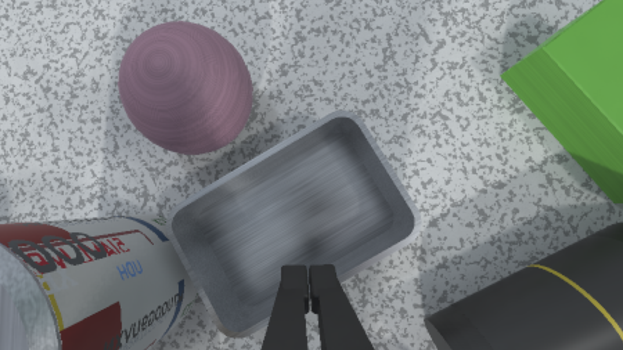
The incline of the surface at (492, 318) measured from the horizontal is 59 degrees.
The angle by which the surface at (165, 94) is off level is 23 degrees.
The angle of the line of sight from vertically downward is 5 degrees.
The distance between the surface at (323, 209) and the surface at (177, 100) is 10.0 centimeters.
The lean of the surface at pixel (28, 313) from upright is 46 degrees.
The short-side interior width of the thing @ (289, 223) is 6.8 centimeters.
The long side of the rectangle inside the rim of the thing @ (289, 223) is 10.7 centimeters.
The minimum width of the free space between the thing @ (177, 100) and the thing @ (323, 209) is 1.6 centimeters.
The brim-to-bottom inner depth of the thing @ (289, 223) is 3.5 centimeters.
